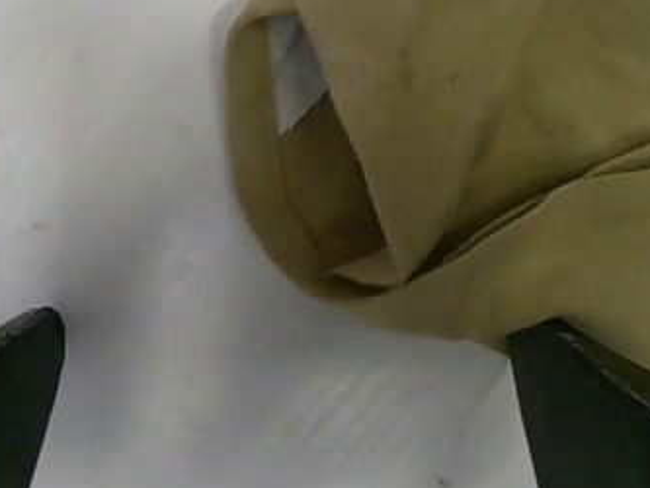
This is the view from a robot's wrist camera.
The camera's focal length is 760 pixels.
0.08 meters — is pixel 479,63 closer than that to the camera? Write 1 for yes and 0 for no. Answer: 0
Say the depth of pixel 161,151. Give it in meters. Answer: 0.143 meters
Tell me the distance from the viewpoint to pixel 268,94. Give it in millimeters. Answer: 135 millimeters
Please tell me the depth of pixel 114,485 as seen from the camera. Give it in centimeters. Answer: 16.6 centimeters
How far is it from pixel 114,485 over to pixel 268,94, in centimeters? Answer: 9.1 centimeters
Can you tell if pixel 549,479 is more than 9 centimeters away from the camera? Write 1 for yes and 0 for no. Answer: 1
